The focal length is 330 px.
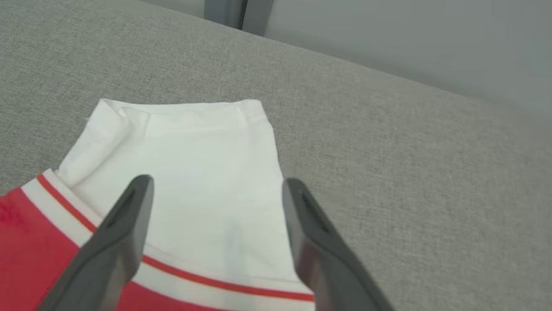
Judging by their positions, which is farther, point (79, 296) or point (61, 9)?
point (61, 9)

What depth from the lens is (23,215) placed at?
0.138 meters

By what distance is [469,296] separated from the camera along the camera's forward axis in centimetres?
19.6

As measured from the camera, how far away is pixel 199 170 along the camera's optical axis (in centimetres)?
18.4

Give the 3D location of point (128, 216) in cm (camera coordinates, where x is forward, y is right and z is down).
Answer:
(8.0, -3.8, 1.6)

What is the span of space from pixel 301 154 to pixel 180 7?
17.39 inches

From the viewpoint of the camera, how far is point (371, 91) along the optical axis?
0.859ft

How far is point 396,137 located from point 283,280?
0.131 meters

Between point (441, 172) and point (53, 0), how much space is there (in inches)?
12.17

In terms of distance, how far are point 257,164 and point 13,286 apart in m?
0.139

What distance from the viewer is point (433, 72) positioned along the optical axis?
56.2cm

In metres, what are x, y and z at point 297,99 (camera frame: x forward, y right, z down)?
(0.235, 0.014, -0.039)

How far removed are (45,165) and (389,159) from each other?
21.1cm

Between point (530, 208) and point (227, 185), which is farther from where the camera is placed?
point (530, 208)

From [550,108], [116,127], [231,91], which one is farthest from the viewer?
[550,108]

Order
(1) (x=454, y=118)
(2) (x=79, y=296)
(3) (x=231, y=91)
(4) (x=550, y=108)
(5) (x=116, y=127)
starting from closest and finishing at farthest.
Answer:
(2) (x=79, y=296) < (5) (x=116, y=127) < (3) (x=231, y=91) < (1) (x=454, y=118) < (4) (x=550, y=108)

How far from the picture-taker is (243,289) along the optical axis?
0.162m

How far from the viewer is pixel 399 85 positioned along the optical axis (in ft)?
0.908

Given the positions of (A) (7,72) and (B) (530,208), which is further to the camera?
(B) (530,208)

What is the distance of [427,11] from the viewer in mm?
478

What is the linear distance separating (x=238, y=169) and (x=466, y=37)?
45.4 cm

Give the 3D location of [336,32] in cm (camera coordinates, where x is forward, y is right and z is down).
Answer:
(53.5, 9.1, -19.1)

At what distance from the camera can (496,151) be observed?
0.260 metres
